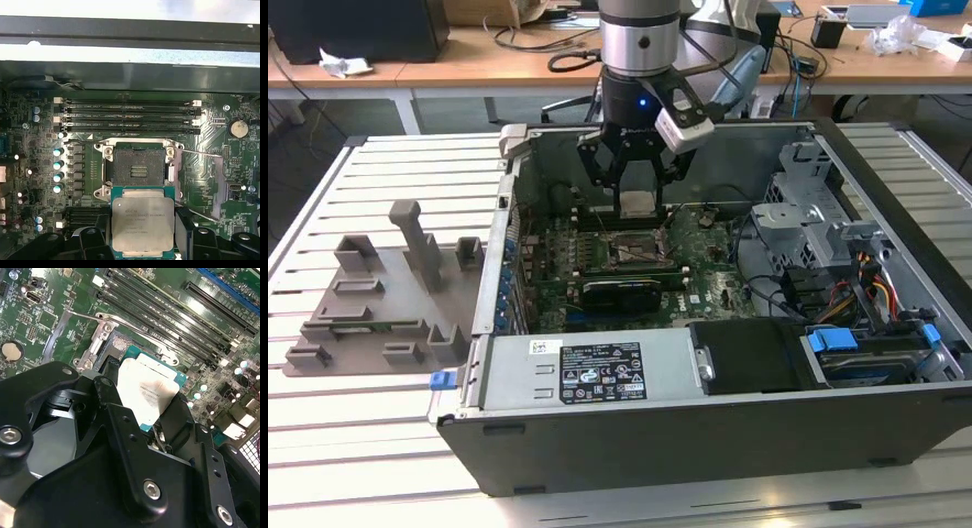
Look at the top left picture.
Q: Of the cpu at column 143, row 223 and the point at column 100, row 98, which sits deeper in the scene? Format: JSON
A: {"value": "point at column 100, row 98"}
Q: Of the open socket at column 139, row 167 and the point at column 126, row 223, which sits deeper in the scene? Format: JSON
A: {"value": "open socket at column 139, row 167"}
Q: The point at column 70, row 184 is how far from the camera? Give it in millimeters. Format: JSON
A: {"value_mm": 247}
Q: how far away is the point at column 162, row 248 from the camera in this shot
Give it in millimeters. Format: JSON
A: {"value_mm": 148}
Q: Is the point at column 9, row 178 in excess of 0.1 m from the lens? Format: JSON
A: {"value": true}
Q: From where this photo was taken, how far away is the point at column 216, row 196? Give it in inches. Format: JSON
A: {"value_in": 9.9}
